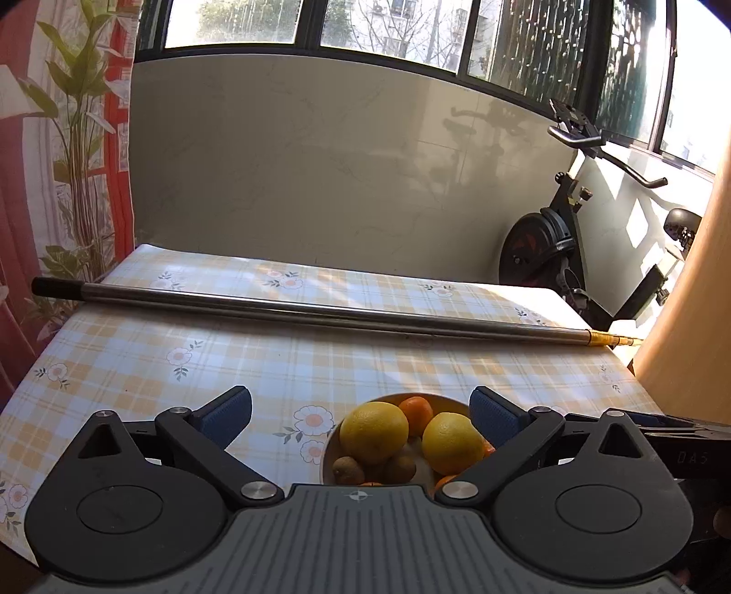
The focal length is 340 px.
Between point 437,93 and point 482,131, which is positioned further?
point 482,131

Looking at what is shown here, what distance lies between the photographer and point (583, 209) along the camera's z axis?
128.8 cm

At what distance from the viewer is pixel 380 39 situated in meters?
1.216

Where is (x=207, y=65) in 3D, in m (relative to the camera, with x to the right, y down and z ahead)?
(-0.653, -1.050, 1.084)

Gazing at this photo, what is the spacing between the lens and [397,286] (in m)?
0.602

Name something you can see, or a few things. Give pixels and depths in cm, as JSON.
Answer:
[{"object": "exercise bike", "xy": [571, 238], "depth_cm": 110.3}, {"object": "yellow fruit", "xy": [373, 432], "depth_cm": 26.7}, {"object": "bowl", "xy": [330, 450], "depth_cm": 27.3}, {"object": "long metal pole", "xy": [320, 315], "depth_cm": 45.1}]

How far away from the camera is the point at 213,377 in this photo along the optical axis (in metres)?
0.351

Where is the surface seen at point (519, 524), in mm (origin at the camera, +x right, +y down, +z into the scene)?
(29, 39, 47)

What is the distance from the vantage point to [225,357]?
1.246ft

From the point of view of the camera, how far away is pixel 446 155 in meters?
1.408

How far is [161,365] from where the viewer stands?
0.345 m

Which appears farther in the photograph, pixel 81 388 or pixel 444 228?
pixel 444 228

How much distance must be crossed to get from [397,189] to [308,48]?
808 millimetres

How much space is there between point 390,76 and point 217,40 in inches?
33.64

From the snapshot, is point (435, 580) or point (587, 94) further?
point (587, 94)

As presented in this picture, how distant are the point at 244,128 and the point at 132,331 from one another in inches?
48.04

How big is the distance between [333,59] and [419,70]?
15.14 inches

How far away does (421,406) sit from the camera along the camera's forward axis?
1.051 ft
